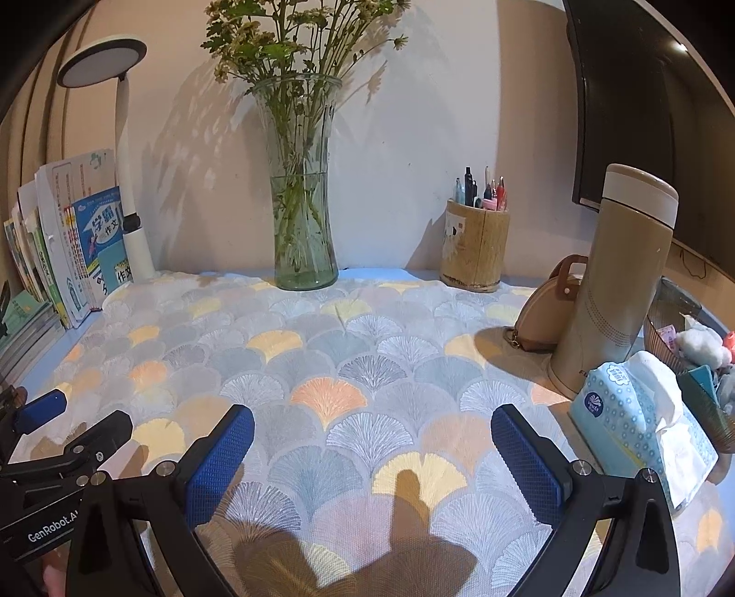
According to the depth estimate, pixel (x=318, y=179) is 32.7 cm from the camera.
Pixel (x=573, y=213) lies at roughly 37.6 cm from the camera.
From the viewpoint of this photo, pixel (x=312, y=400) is 20.7 cm away.
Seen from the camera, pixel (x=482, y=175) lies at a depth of 36.3 cm.
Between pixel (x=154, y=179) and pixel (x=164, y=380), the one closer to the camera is pixel (x=164, y=380).
